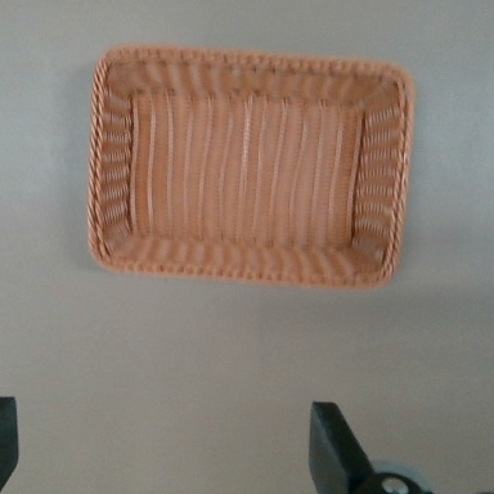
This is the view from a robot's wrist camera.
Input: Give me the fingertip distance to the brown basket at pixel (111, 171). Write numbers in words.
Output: forty-three centimetres
